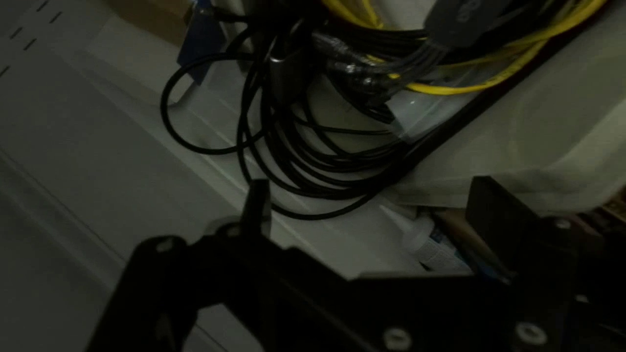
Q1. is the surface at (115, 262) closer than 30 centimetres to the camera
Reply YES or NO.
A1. NO

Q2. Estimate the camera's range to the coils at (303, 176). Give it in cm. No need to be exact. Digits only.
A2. 38

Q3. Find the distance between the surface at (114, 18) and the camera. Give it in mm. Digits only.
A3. 402

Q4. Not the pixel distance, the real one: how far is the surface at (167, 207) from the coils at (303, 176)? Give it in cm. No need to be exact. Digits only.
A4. 15

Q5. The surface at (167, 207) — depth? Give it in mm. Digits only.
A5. 380

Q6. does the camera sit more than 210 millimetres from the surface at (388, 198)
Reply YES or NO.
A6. YES

